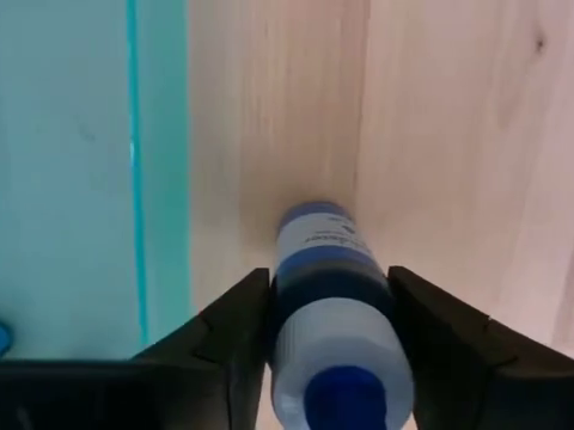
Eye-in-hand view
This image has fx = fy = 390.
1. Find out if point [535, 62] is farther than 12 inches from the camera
No.
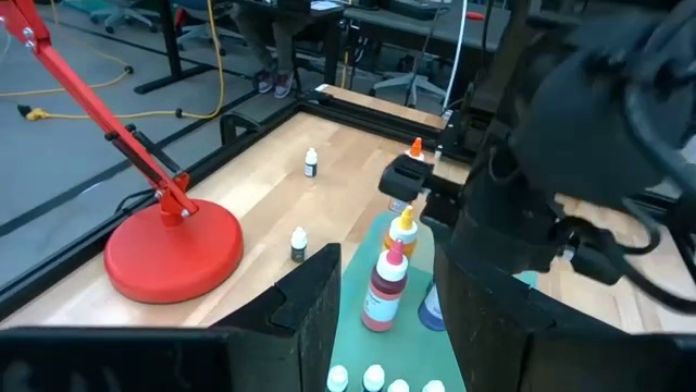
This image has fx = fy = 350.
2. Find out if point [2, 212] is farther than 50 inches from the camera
Yes.
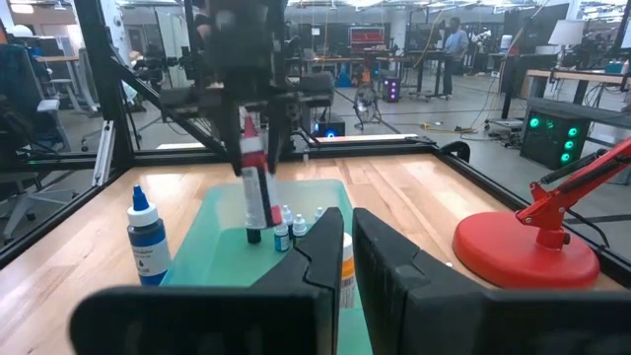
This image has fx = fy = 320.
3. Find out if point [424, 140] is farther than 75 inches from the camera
No.
